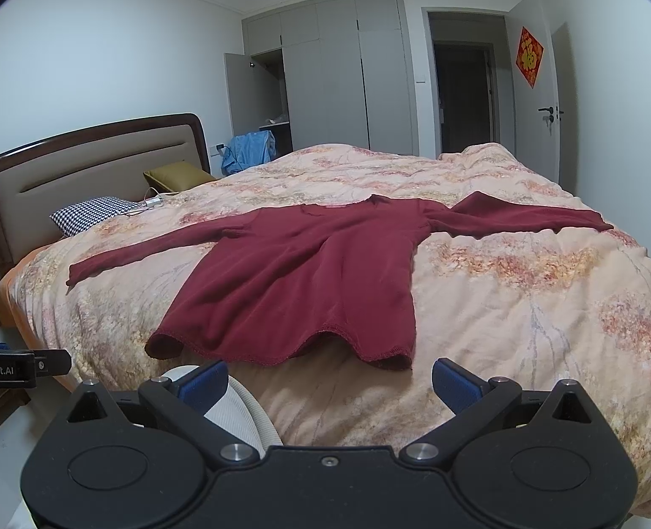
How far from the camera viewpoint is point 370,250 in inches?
18.19

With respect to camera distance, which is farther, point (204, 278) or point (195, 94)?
point (195, 94)

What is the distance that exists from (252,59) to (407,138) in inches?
79.89

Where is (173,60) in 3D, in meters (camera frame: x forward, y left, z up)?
(2.097, 1.329, 1.810)

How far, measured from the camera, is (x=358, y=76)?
8.995 ft

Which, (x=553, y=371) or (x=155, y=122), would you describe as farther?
(x=155, y=122)

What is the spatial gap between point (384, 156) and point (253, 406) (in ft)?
5.758

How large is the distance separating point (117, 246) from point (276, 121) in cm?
322.3

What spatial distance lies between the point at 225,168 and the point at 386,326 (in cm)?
300.5

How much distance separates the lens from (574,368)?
0.218 metres

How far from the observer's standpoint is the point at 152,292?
1.459ft

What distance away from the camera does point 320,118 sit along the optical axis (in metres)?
3.046

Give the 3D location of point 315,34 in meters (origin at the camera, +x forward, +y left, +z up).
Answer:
(2.662, 0.110, 2.412)

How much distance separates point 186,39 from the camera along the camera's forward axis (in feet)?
7.119

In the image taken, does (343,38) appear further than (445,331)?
Yes

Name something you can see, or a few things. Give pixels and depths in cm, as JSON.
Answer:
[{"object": "floral quilt", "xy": [517, 289], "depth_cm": 34.0}]

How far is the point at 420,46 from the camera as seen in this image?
2427mm

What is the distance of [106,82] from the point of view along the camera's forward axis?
157.0 cm
